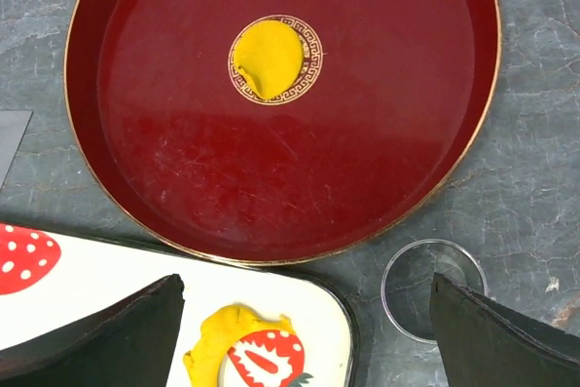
How far should the jaws open to grab the small round yellow dumpling wrapper near [267, 58]?

It's about 49 millimeters across.

Distance, the small round yellow dumpling wrapper near [267, 58] to the red plate near [261, 184]?

My estimate is 91 millimeters.

Estimate how far from the lens the red plate near [261, 184] is.

Its depth is about 295 millimeters.

